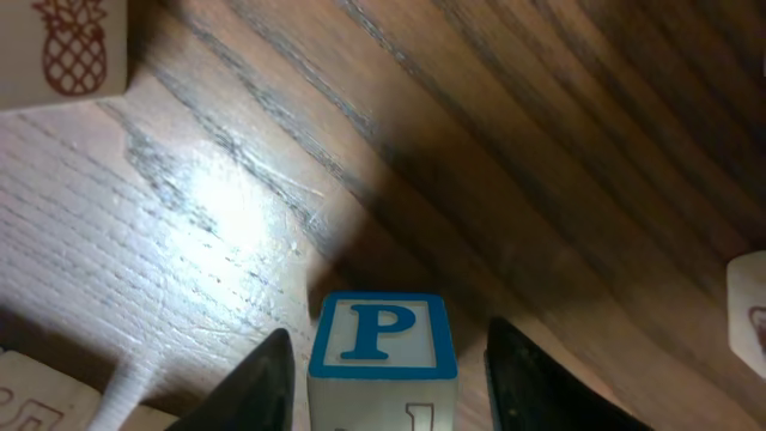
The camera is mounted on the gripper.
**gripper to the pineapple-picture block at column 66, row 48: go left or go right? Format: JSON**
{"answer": "left"}

